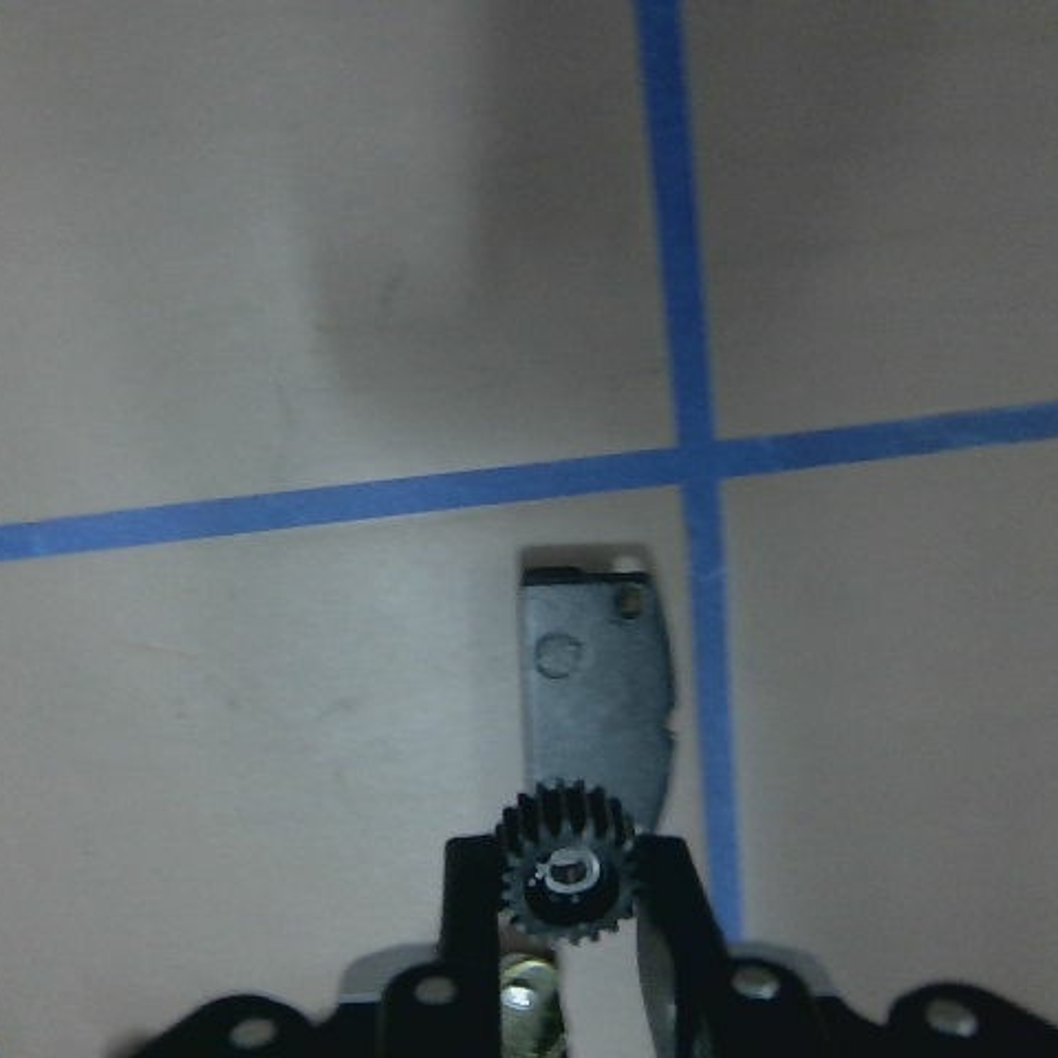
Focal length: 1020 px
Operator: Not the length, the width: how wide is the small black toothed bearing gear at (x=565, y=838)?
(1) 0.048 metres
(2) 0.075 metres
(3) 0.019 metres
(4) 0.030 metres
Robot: 3
